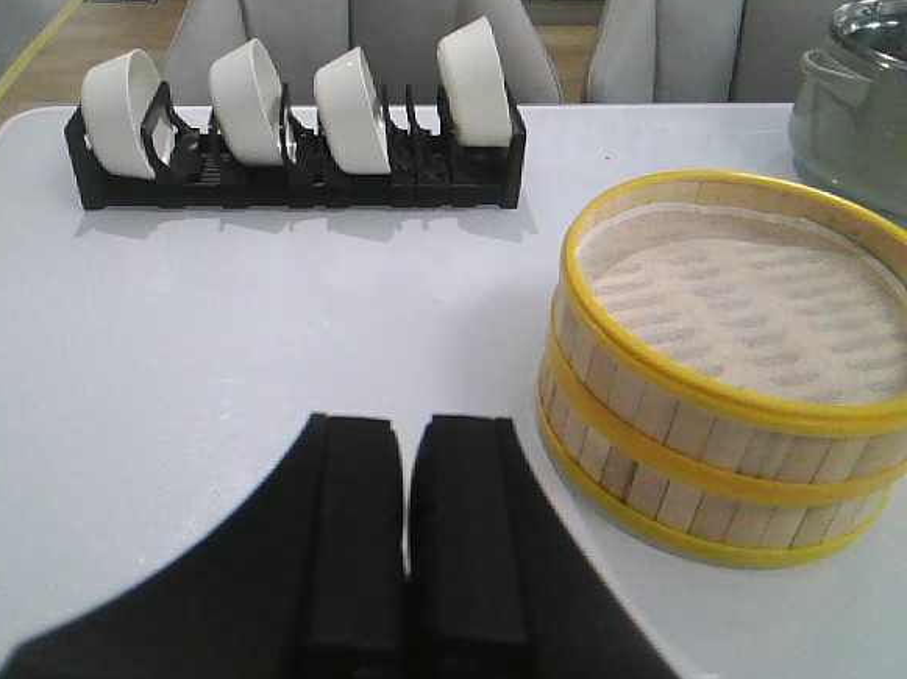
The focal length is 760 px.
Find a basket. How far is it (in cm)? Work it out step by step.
Pixel: (793, 291)
Endpoints: (722, 172), (722, 562)
Apparent size = 562 - 172 = 390 px
Real size ≈ 25.0 cm
Distance from the camera = focal length × real size / apparent size = 760 × 25.0 / 390 = 48.7 cm
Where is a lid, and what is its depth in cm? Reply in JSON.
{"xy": [870, 28], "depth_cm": 75.4}
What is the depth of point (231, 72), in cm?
68.2
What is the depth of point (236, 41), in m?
0.947
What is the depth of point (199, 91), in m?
0.914
